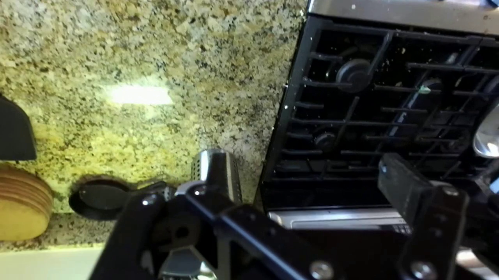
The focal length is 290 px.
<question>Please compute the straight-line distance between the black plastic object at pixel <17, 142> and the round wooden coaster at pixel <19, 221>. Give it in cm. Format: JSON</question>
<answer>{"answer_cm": 21.2}</answer>
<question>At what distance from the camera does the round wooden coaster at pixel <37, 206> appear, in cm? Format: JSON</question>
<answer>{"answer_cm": 66.8}</answer>
